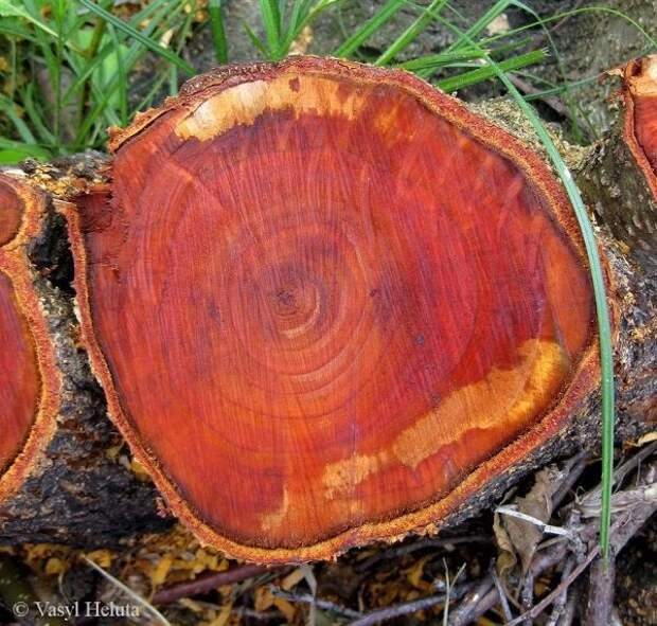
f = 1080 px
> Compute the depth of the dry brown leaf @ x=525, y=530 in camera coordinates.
42.1 centimetres
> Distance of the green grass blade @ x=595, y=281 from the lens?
32.0 centimetres
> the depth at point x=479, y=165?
33.3 centimetres
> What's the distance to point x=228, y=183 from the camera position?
33.7 centimetres
